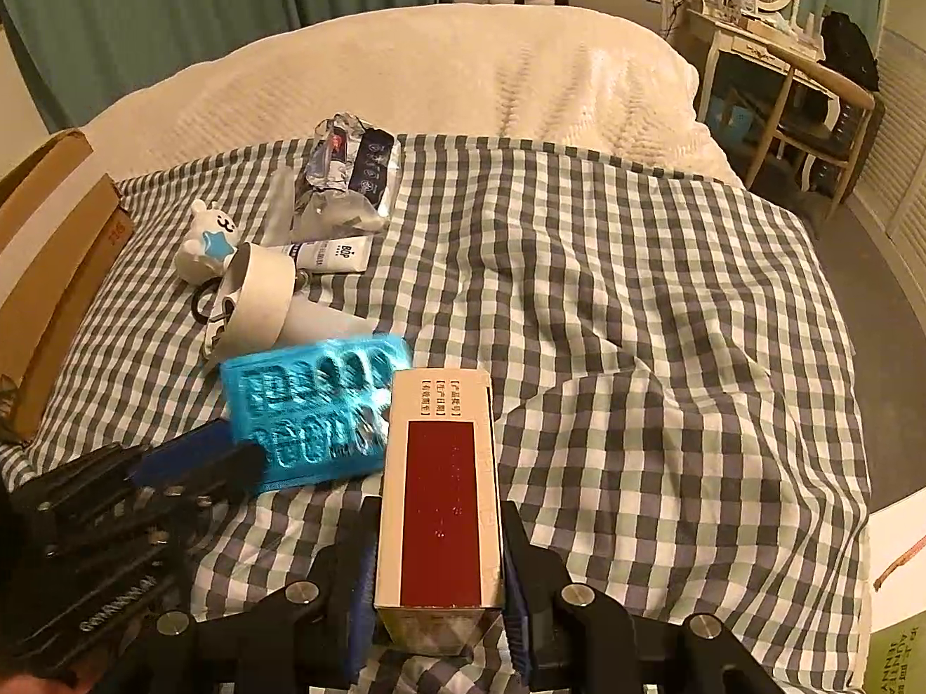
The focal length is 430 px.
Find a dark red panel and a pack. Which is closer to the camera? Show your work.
Dark red panel: at (440, 477), depth ≈ 10.2 cm
Pack: at (314, 414), depth ≈ 18.6 cm
Comparison: 10.2 < 18.6
Answer: dark red panel
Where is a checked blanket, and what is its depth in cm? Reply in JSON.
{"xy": [651, 351], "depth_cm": 22.1}
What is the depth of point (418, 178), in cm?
32.0
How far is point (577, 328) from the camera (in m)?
0.234
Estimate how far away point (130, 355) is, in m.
0.258
